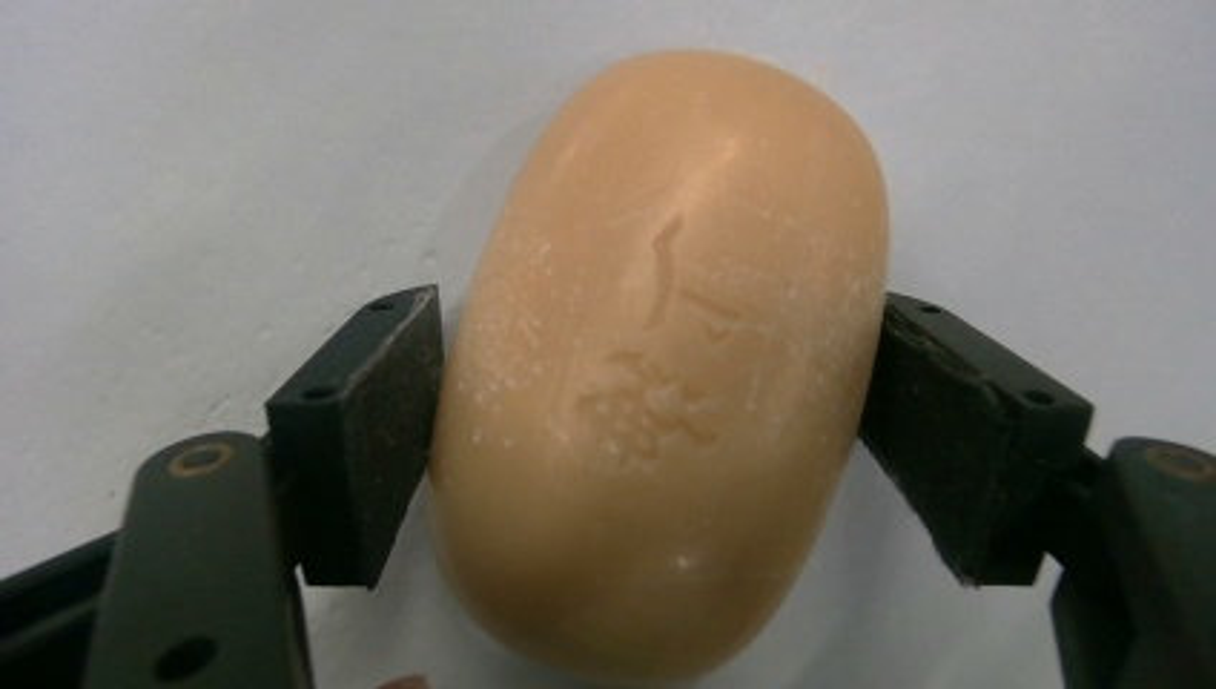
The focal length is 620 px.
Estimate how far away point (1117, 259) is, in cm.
11.0
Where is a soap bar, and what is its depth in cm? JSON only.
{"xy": [661, 357], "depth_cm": 7.1}
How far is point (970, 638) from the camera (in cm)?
10.4
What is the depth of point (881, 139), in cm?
11.1
